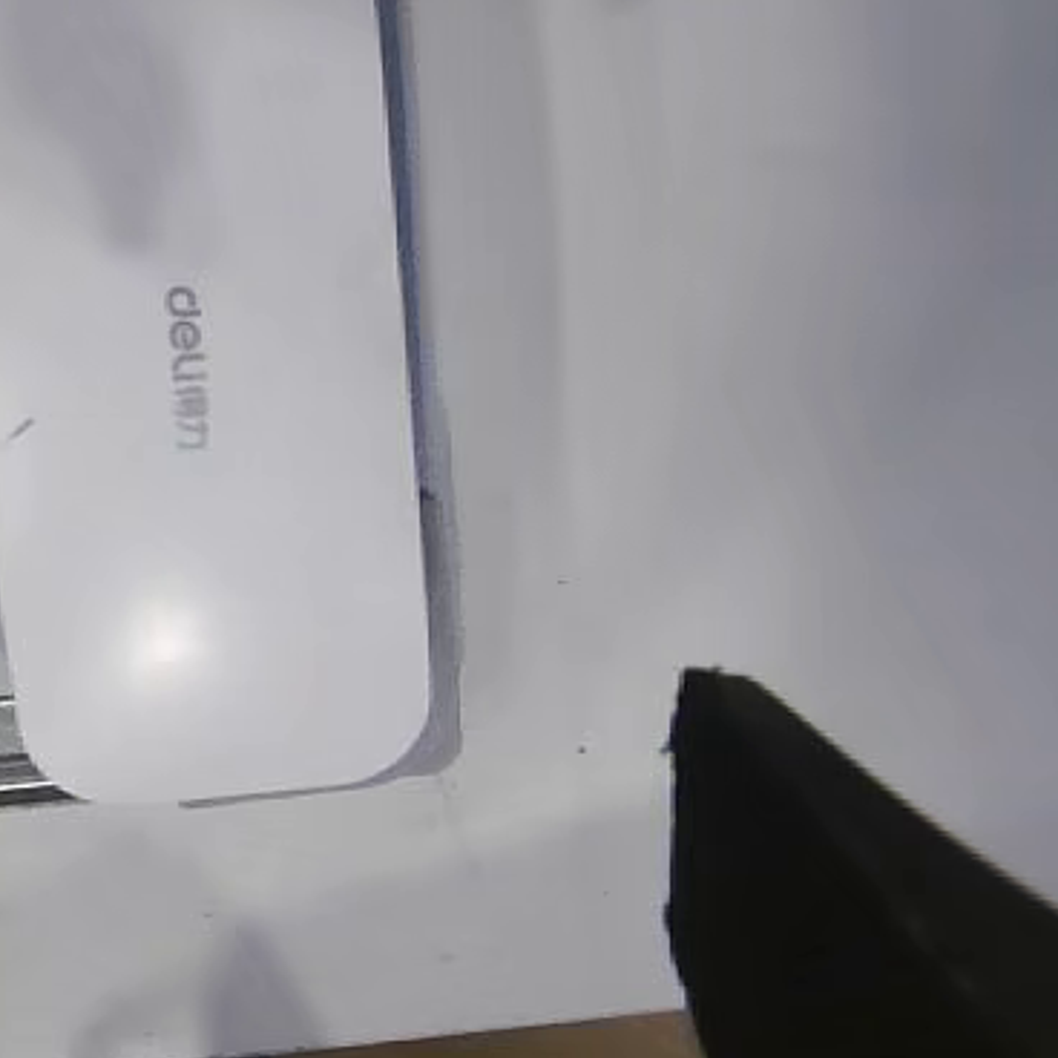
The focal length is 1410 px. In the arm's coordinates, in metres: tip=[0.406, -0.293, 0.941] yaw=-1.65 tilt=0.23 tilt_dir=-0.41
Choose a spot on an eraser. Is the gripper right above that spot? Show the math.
Eraser: at (179, 352)
Where the gripper would land: (264, 525)
Offset right in the picture ≈ -0.012 m
Offset up in the picture ≈ 0.025 m
Picture right, in the arm's axes = (cos(yaw), sin(yaw)) = (cos(-1.65), sin(-1.65)) = (-0.079, -0.997)
Picture up, in the arm's axes = (-sin(yaw), cos(yaw)) = (0.997, -0.079)
Move = offset right · picture right + offset up · picture up = -0.012 · (-0.079, -0.997) + 0.025 · (0.997, -0.079) = (0.026, 0.010) m
Goal = tip + move = (0.406, -0.293) + (0.026, 0.010) = (0.432, -0.283) m
Distance to move = √(0.026² + 0.010²) = 0.028 m
Lined up (within 0.02 m)? 0.028 ≥ 0.02, so no
